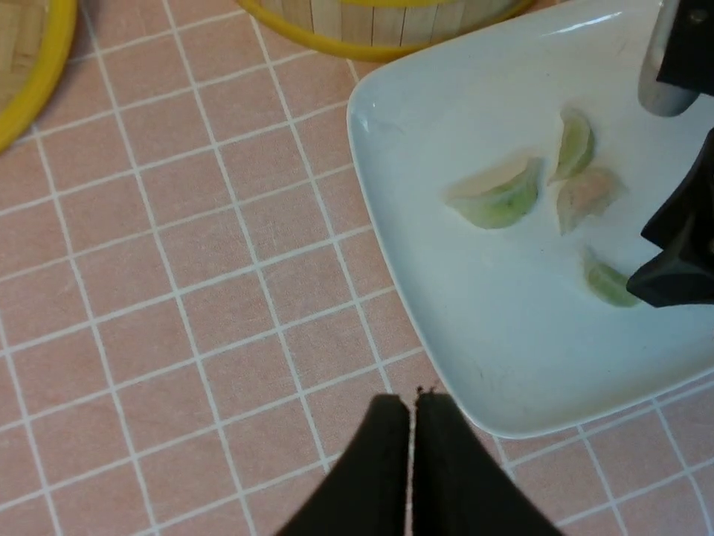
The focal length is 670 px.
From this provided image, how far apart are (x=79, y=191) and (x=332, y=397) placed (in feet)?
0.63

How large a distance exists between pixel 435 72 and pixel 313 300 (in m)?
0.16

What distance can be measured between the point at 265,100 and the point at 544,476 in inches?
10.95

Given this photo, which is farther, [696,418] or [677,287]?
[696,418]

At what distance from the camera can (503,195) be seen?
38.3 centimetres

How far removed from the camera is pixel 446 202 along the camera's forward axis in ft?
1.32

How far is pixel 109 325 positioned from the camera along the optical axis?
15.35 inches

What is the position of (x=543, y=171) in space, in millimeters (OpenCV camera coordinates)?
(114, -59, 407)

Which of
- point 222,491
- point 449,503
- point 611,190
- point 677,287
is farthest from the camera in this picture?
point 611,190

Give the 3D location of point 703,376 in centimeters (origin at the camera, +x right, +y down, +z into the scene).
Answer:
(20.6, 6.4, 38.8)

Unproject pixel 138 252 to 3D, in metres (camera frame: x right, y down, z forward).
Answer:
(-0.126, -0.009, 0.399)

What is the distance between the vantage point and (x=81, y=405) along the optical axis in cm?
38.0

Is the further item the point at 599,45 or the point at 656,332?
the point at 599,45

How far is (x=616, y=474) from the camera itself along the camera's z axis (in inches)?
14.75

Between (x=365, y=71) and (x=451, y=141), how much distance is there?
0.234 feet

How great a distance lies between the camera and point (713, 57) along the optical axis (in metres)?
0.23

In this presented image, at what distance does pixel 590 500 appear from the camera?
0.37 metres

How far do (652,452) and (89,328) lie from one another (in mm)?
328

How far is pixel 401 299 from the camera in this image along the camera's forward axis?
375 mm

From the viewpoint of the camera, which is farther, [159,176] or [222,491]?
[159,176]

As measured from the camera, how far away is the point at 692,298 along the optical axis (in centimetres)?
32.0

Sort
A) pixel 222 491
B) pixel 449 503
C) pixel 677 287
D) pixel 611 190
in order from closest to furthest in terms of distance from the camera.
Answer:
pixel 449 503 < pixel 677 287 < pixel 222 491 < pixel 611 190

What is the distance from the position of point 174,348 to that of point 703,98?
1.169ft
